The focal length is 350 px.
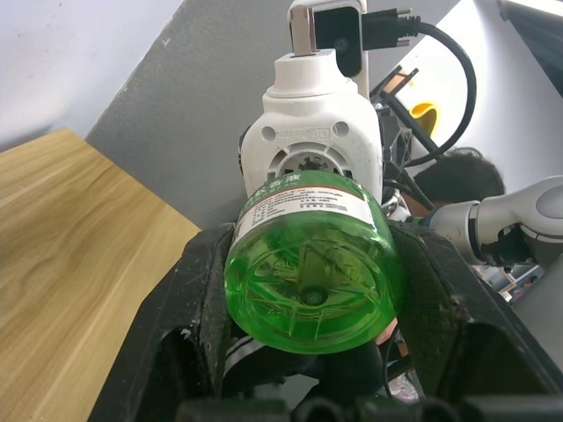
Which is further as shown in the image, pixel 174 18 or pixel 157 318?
pixel 174 18

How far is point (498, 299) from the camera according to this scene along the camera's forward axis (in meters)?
0.061

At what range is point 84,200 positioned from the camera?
1.414ft

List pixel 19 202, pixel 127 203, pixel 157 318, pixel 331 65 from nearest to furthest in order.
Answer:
pixel 157 318
pixel 331 65
pixel 19 202
pixel 127 203

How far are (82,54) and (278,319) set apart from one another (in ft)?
1.579

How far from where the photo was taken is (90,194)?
446mm

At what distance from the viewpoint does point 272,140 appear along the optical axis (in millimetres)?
128

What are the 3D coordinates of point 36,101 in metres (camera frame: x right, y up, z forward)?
(-0.296, 0.128, 0.418)

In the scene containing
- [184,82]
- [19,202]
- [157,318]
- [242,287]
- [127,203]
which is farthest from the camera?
[184,82]

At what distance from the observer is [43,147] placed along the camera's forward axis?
0.448 m

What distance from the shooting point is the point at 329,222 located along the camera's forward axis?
0.075 metres

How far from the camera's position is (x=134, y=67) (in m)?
0.643

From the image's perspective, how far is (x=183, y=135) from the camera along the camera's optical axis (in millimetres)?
718

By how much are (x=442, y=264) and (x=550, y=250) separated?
10.19 inches

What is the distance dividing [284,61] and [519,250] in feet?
0.873

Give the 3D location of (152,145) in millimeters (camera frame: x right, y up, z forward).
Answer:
(-270, 130, 729)

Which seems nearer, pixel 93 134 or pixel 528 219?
pixel 528 219

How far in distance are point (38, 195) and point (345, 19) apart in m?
0.371

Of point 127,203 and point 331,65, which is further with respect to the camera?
point 127,203

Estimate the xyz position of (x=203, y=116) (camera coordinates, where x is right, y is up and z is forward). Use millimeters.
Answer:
(-154, 181, 691)

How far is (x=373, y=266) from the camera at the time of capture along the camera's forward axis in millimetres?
77

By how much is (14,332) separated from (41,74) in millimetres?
277

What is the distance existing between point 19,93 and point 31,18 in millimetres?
103
